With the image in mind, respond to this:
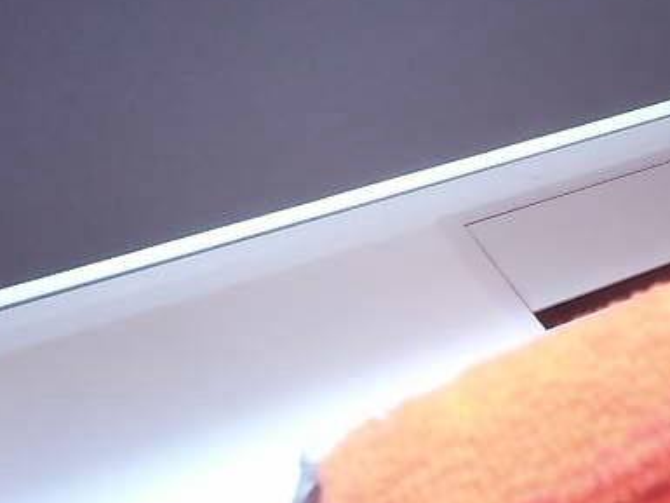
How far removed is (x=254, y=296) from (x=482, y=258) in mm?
131

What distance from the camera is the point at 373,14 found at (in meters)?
0.396

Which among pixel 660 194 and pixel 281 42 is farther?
pixel 660 194

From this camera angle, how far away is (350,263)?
1.505 feet

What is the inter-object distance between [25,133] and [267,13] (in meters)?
0.124

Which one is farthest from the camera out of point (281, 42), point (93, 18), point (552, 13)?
point (552, 13)

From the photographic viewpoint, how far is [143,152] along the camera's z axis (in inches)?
16.02

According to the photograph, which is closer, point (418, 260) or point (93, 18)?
point (93, 18)

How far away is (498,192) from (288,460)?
22.2 cm

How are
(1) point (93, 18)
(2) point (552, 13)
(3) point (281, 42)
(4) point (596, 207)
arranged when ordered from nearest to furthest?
1. (1) point (93, 18)
2. (3) point (281, 42)
3. (2) point (552, 13)
4. (4) point (596, 207)

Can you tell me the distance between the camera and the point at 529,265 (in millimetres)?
445

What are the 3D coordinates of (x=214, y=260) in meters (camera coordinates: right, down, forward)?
(-0.069, 0.005, 0.470)

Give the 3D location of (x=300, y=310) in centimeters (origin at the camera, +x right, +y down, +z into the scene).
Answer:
(-1.9, 3.2, 43.5)

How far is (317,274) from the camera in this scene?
17.90 inches

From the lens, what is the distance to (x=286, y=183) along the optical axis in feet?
1.480

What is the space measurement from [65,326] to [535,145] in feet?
0.984

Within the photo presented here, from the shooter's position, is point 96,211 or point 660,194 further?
point 660,194

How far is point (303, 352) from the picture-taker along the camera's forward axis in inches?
16.29

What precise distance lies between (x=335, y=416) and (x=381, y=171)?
6.10 inches

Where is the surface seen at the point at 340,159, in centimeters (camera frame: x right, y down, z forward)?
(0.3, -5.3, 45.2)

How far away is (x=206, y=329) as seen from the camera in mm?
431

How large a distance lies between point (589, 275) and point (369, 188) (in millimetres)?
146

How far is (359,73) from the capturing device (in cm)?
41.7
